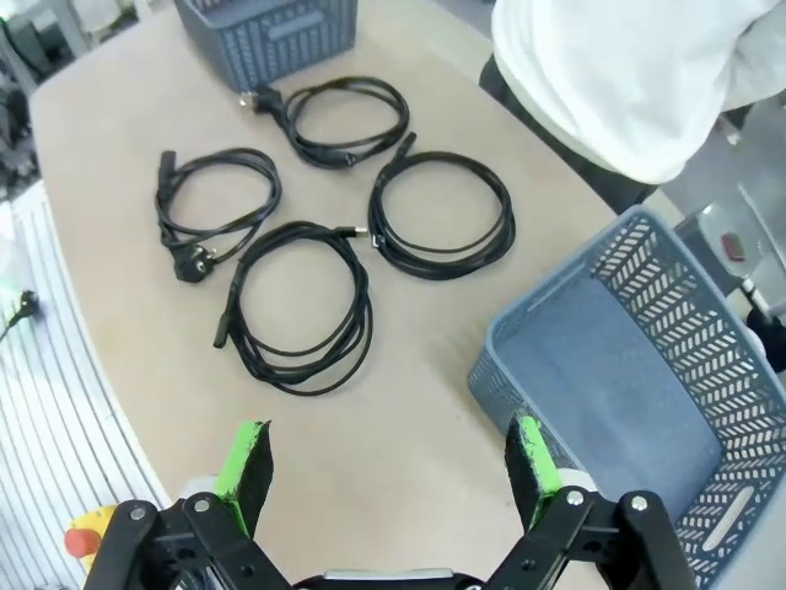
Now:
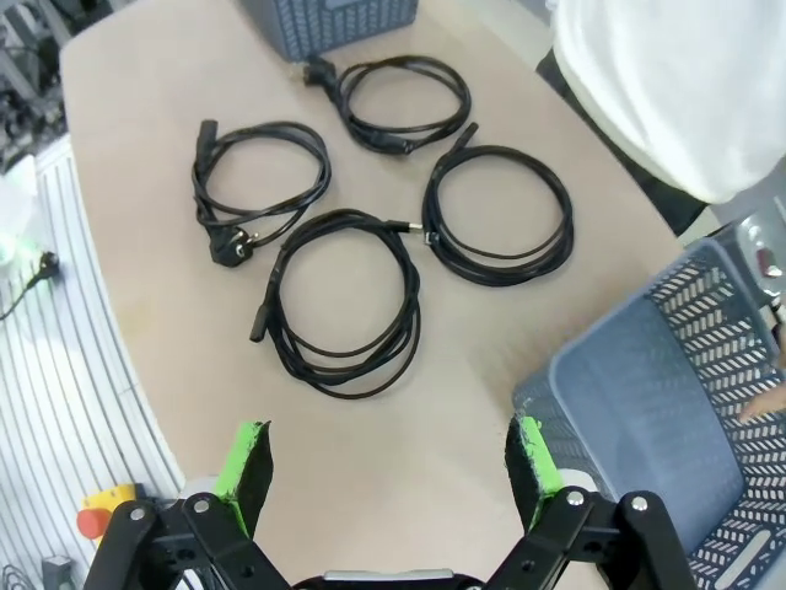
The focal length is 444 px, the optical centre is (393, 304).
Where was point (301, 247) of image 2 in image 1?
[257, 260]
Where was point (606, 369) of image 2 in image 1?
[559, 346]
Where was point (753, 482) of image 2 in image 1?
[730, 445]
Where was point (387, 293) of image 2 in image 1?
[339, 294]
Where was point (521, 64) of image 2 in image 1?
[460, 76]
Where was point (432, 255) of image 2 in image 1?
[380, 256]
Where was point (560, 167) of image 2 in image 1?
[496, 165]
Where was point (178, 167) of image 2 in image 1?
[142, 197]
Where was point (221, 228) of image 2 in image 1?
[183, 247]
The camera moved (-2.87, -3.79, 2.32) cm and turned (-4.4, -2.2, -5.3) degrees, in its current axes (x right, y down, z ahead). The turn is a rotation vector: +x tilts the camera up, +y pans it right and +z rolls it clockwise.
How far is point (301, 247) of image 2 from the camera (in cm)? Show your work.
Same point in image 1: (257, 260)
Lens distortion: small
Without the rotation = (257, 260) rotated by (4.4, 2.2, 5.3) degrees = (280, 214)
Shift in y = 214 - 247 = -33 px
Pixels from centre = 214 - 304 = -90 px
Depth = (focal length × move down - pixels from centre × move ahead) / shift = (444 × (-3.79) - (-90) × 2.32) / (-33) = (-1682.76 - (-208.8)) / (-33) = -1473.96 / (-33) = 44.7 cm
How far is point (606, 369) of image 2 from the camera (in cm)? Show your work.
Same point in image 1: (559, 346)
Lens distortion: too large to triangulate
Depth by eye ≈ 40.8 cm
